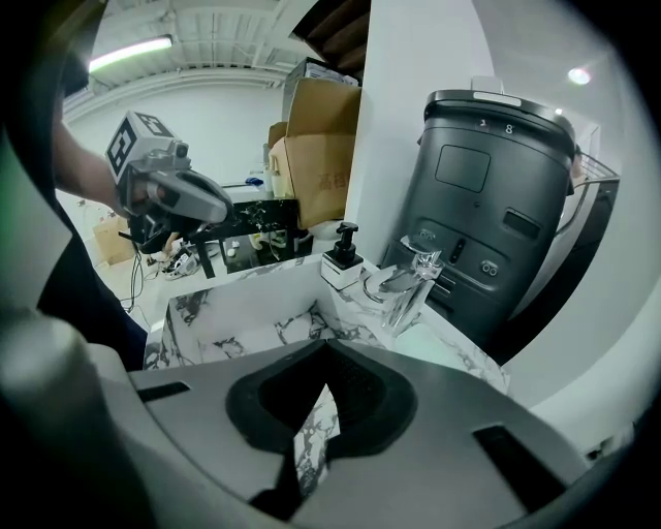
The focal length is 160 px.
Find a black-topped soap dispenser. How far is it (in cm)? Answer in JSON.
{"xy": [341, 263], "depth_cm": 30.8}
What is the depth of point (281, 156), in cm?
68.5
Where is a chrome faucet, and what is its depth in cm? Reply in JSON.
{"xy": [414, 289], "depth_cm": 20.1}
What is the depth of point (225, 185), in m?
1.181
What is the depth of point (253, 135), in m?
2.284
